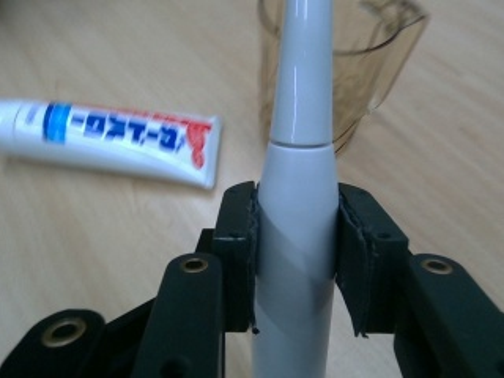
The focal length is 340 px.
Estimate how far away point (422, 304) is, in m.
0.06
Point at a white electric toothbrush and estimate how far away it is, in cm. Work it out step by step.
Location: (298, 192)
Endpoints: (259, 187), (337, 190)
Size in pixels = sqrt((337 - 259)^2 + (190 - 187)^2) = 78 px
Real size ≈ 2.0 cm
Distance = focal length * real size / size in pixels = 340 * 2.0 / 78 = 8.7 cm
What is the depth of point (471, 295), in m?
0.06
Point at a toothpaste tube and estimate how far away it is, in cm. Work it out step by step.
Location: (145, 144)
Endpoints: (94, 168), (100, 108)
Size in pixels = sqrt((100 - 94)^2 + (168 - 108)^2) = 60 px
Real size ≈ 4.0 cm
Distance = focal length * real size / size in pixels = 340 * 4.0 / 60 = 22.7 cm
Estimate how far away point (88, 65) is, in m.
0.30
